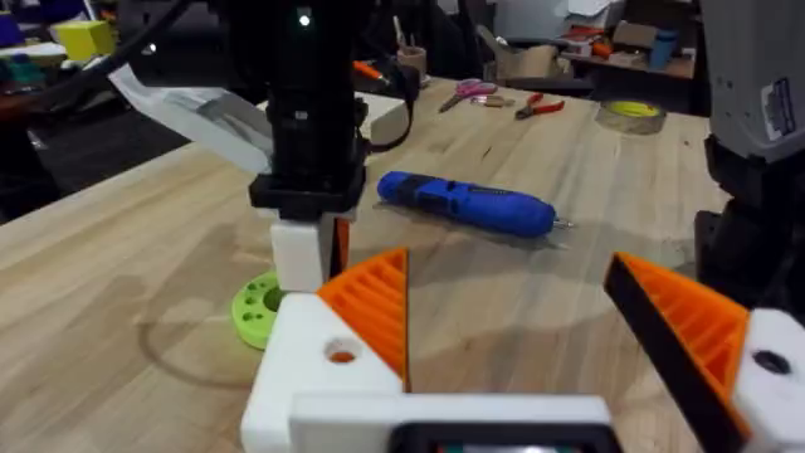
Teleop here, how wide is the blue screwdriver at column 505, row 212 so I can set the jaws? [cm]
Answer: 4
How long is the blue screwdriver at column 505, row 212 in reality? [cm]
Answer: 23
From the camera, how far is the blue screwdriver at column 505, row 212? [cm]
Answer: 48
In three-dimensional space, how far apart are the lime green disc at column 255, row 301 and the blue screwdriver at column 505, row 212? [cm]
Answer: 26
Camera distance of the lime green disc at column 255, row 301? [cm]
Answer: 39
